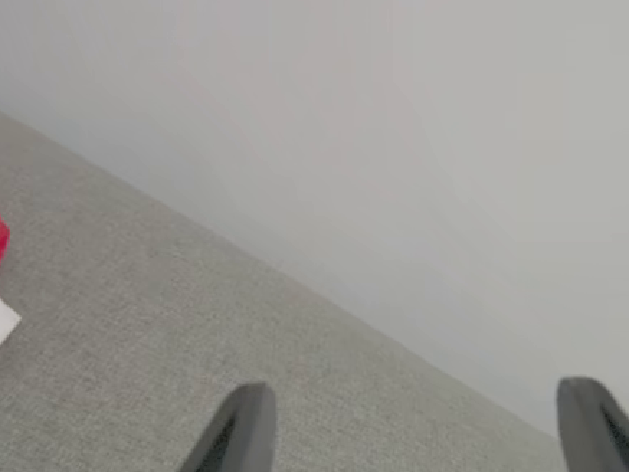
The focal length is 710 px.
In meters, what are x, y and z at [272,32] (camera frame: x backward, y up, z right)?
(-0.535, 0.146, -0.028)

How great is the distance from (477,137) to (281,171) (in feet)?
0.519

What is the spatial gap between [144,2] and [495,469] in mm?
402

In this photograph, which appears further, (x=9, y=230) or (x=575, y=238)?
(x=575, y=238)

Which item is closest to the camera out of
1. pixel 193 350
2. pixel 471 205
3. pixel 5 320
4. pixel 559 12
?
pixel 5 320

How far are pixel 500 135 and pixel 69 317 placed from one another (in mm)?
357

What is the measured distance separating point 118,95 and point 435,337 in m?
0.329

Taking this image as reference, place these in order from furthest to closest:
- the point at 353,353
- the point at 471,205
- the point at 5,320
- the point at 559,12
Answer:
the point at 471,205 → the point at 559,12 → the point at 353,353 → the point at 5,320

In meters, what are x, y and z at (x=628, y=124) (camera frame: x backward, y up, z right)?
(-0.528, 0.087, 0.242)

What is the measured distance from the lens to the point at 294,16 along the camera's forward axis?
20.77 inches

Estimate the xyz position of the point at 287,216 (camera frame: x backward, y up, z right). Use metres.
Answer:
(-0.601, 0.015, -0.021)

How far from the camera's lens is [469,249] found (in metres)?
0.593

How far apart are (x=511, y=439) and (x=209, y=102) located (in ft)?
1.109

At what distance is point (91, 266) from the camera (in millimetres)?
349

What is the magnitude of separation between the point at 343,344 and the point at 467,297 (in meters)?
0.250

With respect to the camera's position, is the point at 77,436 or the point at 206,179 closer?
the point at 77,436

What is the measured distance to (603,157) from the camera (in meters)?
0.542

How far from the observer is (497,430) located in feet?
1.307

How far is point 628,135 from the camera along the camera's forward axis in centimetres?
53.2

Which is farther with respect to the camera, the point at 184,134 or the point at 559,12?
the point at 184,134

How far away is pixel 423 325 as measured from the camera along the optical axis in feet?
2.071

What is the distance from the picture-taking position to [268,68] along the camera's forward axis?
548mm

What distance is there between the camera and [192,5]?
535mm
